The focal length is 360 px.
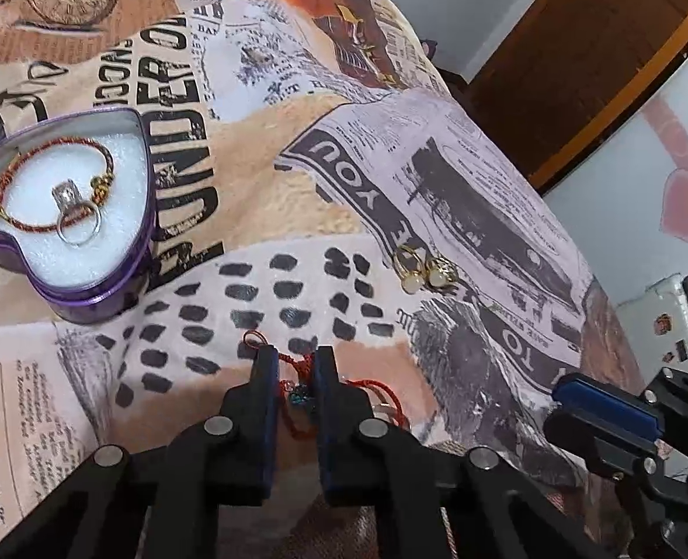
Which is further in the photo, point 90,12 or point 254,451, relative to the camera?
point 90,12

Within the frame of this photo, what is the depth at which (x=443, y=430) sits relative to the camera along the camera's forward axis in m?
0.126

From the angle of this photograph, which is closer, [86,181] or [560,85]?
[86,181]

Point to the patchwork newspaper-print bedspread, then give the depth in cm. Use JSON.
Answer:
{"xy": [355, 183], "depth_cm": 17.4}

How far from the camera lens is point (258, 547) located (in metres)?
0.080

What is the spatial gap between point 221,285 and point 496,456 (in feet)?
0.334

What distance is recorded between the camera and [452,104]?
13.51 inches

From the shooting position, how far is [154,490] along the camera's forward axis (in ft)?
0.190

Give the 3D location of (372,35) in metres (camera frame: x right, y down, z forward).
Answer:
(0.054, -0.361, 0.447)

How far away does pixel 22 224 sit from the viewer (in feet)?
0.344

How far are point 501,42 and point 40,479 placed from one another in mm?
2312

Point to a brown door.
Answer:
[589,38]

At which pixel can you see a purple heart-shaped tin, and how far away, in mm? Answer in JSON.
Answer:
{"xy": [86, 294], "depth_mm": 106}

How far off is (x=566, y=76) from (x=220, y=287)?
1.995 metres

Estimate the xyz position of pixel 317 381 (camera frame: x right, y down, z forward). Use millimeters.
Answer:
(-7, 30, 102)

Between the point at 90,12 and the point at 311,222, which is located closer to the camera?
the point at 311,222

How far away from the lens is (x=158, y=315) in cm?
12.0

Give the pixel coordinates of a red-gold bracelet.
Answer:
[23, 172]

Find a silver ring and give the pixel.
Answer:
[79, 225]

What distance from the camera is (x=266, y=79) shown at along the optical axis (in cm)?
21.9

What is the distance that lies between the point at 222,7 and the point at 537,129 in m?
1.833

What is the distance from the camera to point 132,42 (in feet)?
0.612
